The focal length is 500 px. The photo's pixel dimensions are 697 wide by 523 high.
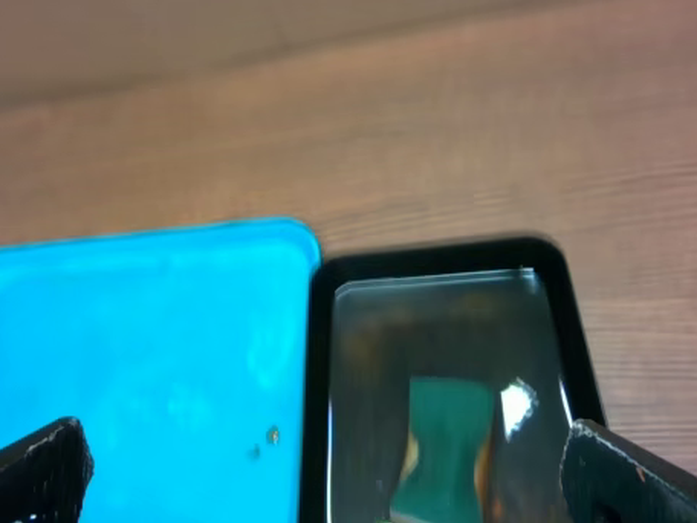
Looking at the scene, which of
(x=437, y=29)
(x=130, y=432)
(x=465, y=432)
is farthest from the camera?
(x=437, y=29)

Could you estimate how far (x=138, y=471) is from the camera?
37.3cm

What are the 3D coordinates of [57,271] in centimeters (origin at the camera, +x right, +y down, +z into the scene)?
(-30.9, 1.0, 50.7)

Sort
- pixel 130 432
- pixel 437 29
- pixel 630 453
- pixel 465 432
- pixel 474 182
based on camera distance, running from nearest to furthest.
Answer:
pixel 630 453 → pixel 465 432 → pixel 130 432 → pixel 474 182 → pixel 437 29

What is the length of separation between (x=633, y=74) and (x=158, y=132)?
522 mm

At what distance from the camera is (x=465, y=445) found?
0.312 metres

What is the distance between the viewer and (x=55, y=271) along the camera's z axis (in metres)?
0.508

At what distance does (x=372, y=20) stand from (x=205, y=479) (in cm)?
51.8

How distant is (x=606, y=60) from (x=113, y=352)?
1.803ft

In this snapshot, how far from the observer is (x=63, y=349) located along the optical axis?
451 millimetres

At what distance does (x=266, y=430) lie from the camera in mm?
371

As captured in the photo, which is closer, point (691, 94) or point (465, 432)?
point (465, 432)

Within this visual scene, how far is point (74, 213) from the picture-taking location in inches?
21.88

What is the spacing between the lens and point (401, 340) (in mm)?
387

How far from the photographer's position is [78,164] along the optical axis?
60.5cm

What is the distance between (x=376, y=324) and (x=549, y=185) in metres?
0.195

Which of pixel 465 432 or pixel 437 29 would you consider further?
pixel 437 29

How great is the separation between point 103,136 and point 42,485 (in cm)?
64.0

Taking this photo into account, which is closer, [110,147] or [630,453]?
[630,453]

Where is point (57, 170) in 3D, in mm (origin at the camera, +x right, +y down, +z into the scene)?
(-369, -115, 607)

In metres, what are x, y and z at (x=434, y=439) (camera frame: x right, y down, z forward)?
(0.054, 0.113, 0.317)

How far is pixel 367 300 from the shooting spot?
41.1 cm

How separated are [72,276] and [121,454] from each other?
21.0 cm
